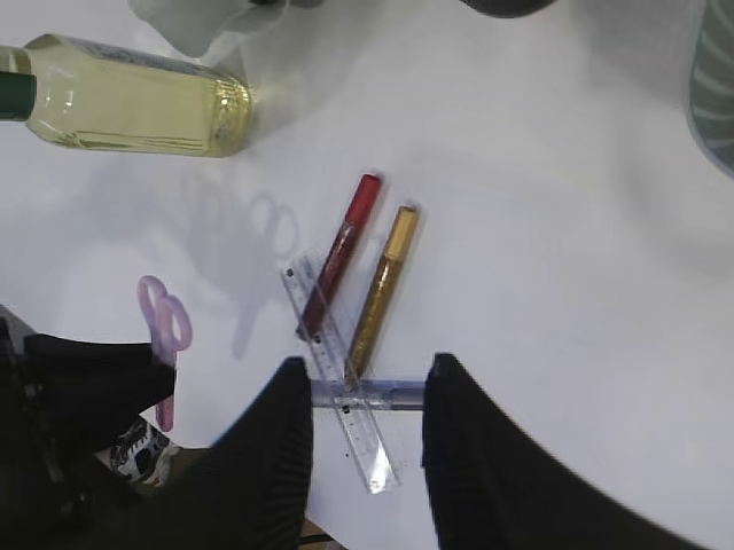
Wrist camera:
1. distance camera the spot at pixel (309, 355)
Roughly is fine. Write numbers in words.
forty-one centimetres
2. Next, the distance between the spot at pixel (85, 314) and the spot at pixel (193, 393). Roughly is fine. Write numbers in words.
eighteen centimetres
3. The spot at pixel (85, 314) farther than the spot at pixel (564, 244) by? Roughly is fine. Write numbers in words.
twenty-nine centimetres
4. Which is the closer of the two, the spot at pixel (305, 57) or the spot at pixel (193, 393)?
the spot at pixel (305, 57)
5. distance camera the spot at pixel (246, 236)
Roughly is fine. Write numbers in words.
forty-three centimetres
6. Please tell me the depth of the spot at pixel (287, 110) as seen from the camera. Roughly is fine. Write numbers in words.
forty centimetres
7. Tell me how far it is between the spot at pixel (287, 110) and the spot at pixel (564, 244). Roughly is fine. Write numbers in words.
twenty-one centimetres
